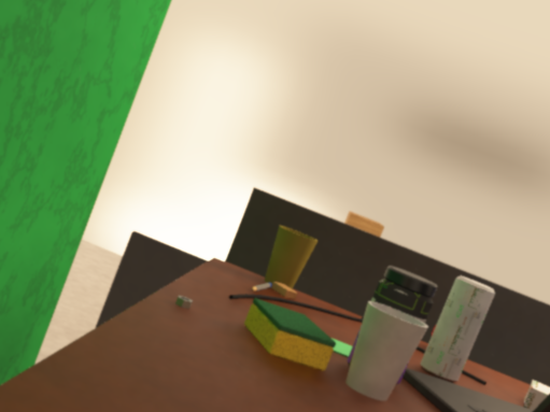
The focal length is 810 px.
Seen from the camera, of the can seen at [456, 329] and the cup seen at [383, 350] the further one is the can.
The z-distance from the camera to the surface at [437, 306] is 166.3 cm.
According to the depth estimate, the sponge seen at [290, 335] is 82.2 cm from the camera.
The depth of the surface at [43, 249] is 120.1 cm.
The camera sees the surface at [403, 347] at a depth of 80.2 cm.
